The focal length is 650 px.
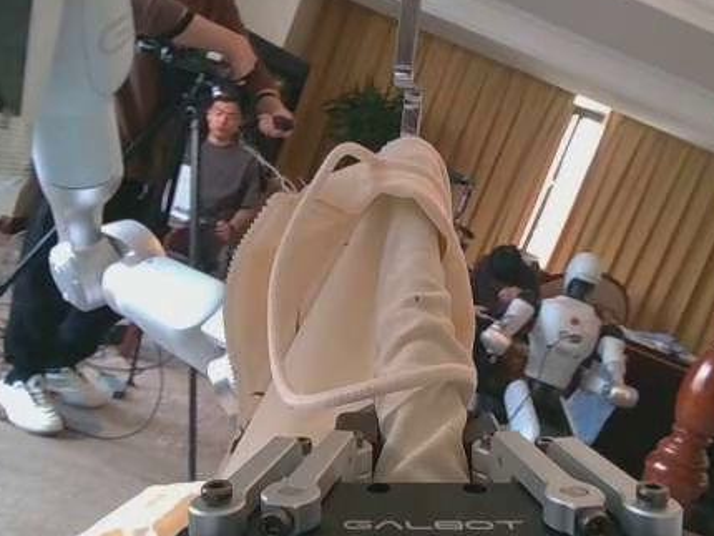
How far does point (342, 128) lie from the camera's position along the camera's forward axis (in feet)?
15.475

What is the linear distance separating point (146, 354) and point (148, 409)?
1.710 feet

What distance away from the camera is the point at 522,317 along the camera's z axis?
9.198 ft

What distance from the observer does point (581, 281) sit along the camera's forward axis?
2919mm

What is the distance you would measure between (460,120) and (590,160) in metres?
1.119

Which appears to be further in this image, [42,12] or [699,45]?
[699,45]

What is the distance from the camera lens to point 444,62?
5.277m

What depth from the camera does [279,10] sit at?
4552 millimetres

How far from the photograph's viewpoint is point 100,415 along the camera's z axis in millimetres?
2201

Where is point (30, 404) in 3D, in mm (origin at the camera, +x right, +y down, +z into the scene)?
(-977, 409, 1966)

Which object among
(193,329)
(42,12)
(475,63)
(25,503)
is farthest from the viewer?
(475,63)

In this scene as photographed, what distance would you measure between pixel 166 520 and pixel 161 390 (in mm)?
1986

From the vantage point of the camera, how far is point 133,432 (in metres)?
2.184

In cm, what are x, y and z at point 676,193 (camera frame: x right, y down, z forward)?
(264.1, -61.8, 525.9)

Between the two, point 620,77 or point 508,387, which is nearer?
point 508,387

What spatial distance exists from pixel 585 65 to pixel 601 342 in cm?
242.3

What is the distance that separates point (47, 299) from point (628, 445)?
270.7cm

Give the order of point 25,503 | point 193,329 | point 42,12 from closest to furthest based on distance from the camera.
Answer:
point 42,12, point 193,329, point 25,503

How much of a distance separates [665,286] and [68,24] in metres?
5.592

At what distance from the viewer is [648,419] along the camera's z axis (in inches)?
123.12

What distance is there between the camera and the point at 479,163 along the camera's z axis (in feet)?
17.521

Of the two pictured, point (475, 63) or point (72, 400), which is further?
point (475, 63)

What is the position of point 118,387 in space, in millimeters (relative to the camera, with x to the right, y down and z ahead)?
(-871, 439, 2401)
